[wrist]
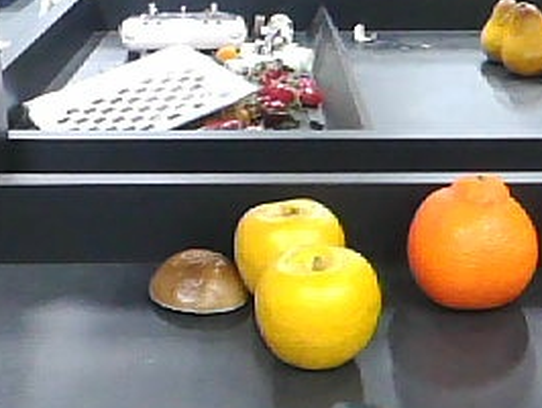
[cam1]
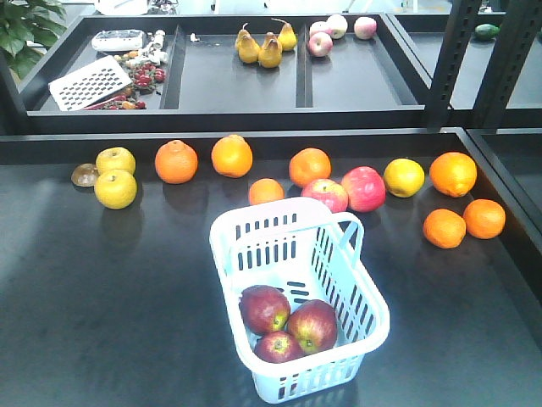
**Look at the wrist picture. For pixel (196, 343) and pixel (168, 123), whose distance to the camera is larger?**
Pixel (168, 123)

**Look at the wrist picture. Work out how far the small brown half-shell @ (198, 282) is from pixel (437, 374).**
187 millimetres

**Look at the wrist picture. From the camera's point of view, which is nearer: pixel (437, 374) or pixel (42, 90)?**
Pixel (437, 374)

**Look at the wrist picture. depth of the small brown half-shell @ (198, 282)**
718 millimetres

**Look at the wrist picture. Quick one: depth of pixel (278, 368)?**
646 millimetres

